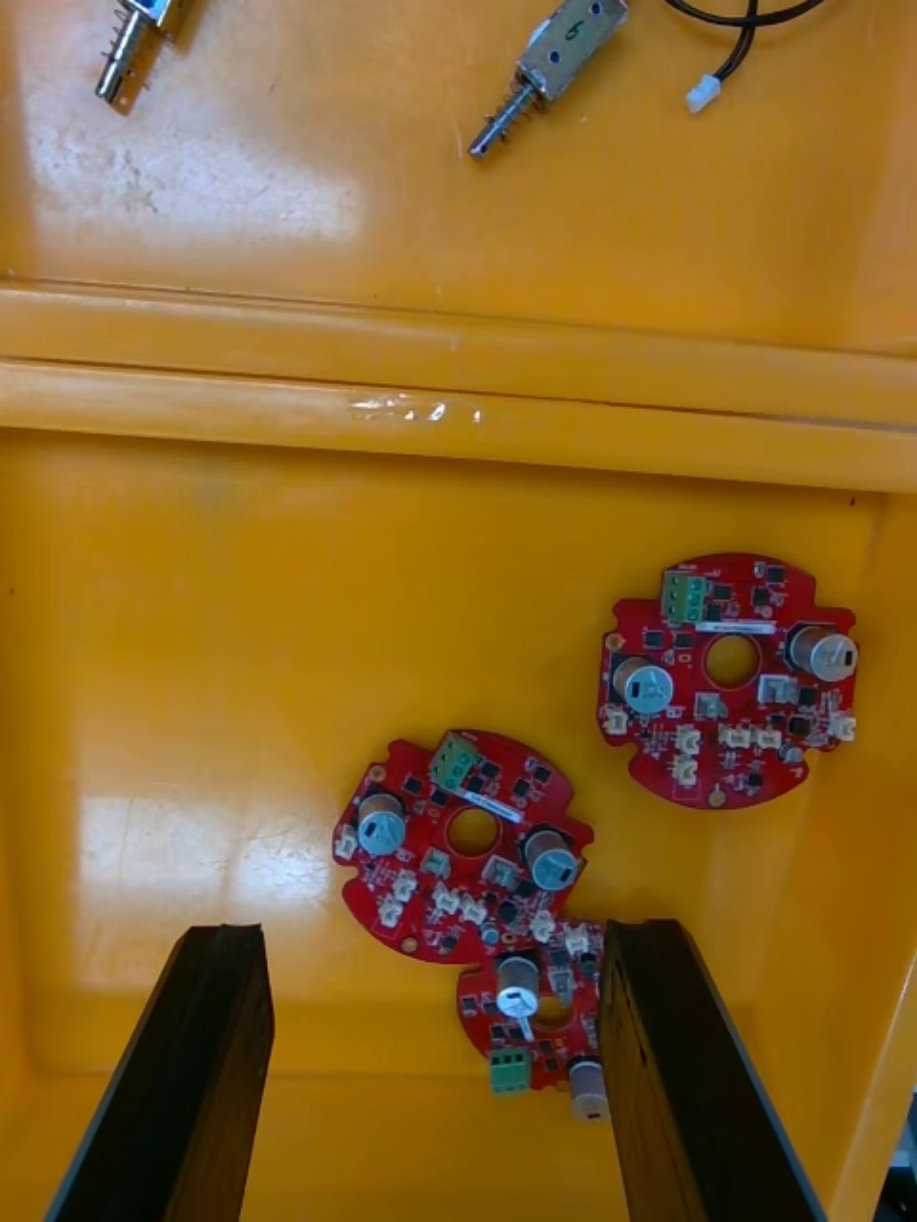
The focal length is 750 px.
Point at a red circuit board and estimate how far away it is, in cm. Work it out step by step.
Position in the image: (755, 739)
Endpoints: (600, 681), (854, 681)
Apparent size = 854 - 600 = 254 px
Real size ≈ 9.1 cm
Distance from the camera = focal length * real size / apparent size = 750 * 9.1 / 254 = 26.9 cm
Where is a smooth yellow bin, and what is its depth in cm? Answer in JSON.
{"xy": [281, 426], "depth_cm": 17.5}
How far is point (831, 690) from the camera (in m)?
0.262
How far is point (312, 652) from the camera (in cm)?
26.0
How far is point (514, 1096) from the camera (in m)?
0.318
